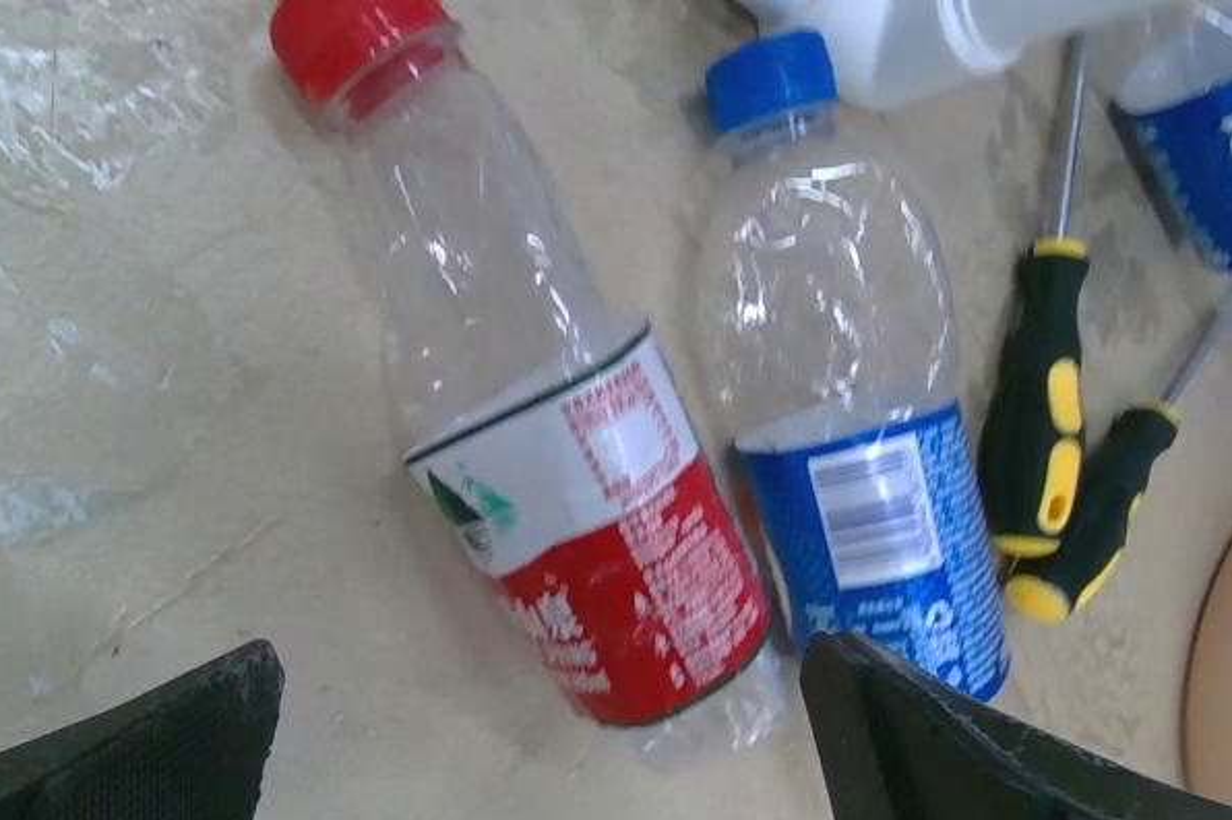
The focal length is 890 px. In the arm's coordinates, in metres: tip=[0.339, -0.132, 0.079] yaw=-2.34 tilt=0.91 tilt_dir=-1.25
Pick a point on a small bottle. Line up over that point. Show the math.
Small bottle: pixel (1220, 73)
Spot straight below the gripper: (417, 587)
Offset right in the image ≈ 0.246 m
Offset up in the image ≈ 0.154 m
Image right, in the arm's axes = (cos(yaw), sin(yaw)) = (cos(-2.34), sin(-2.34)) = (-0.696, -0.718)
Image up, in the arm's axes = (-sin(yaw), cos(yaw)) = (0.718, -0.696)
Move = offset right × image right + offset up × image up = 0.246 × (-0.696, -0.718) + 0.154 × (0.718, -0.696) = (-0.061, -0.284) m
New position = tip + move = (0.339, -0.132) + (-0.061, -0.284) = (0.278, -0.416) m
Length of the move = √((-0.061)² + (-0.284)²) = 0.290 m
Lined up before the move (within 0.02 m)? 0.290 ≥ 0.02, so no
